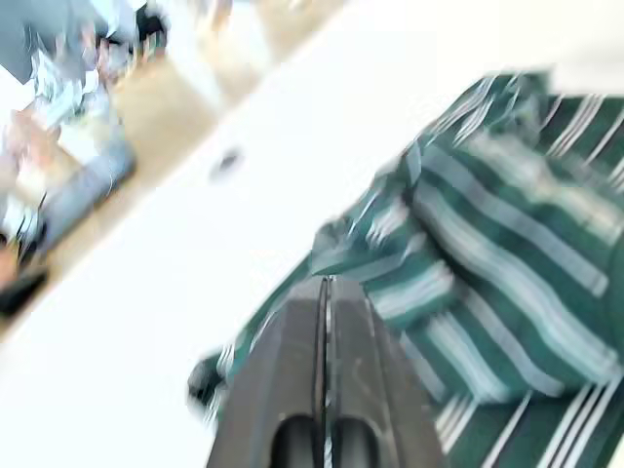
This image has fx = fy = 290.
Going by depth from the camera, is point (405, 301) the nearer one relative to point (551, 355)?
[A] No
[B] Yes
[A] No

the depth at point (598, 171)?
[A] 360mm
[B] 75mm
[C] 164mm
[C] 164mm

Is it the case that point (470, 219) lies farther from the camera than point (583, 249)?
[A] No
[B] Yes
[B] Yes

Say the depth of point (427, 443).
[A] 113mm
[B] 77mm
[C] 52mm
[C] 52mm

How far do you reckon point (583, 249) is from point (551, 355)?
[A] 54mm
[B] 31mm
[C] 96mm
[A] 54mm

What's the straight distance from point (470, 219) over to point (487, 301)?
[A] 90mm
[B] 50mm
[B] 50mm

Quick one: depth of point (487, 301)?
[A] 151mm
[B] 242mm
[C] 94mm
[A] 151mm

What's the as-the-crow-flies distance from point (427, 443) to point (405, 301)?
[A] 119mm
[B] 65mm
[A] 119mm

